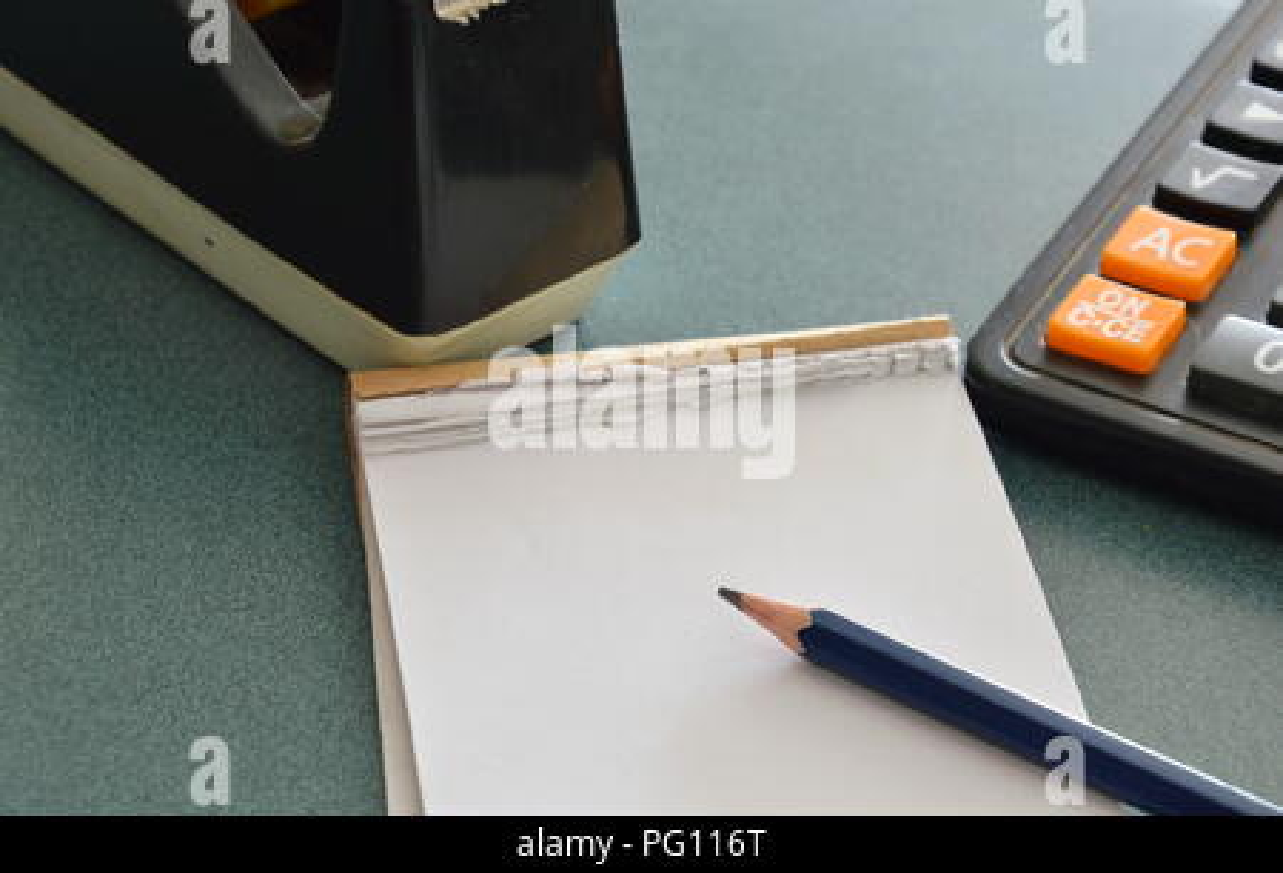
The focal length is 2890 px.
Lengthwise, the orange ac button at (1170,255) comes in at around 0.015 meters.
Relative to the camera, the white notepad at (637,617) sits at a depth of 0.307 meters.
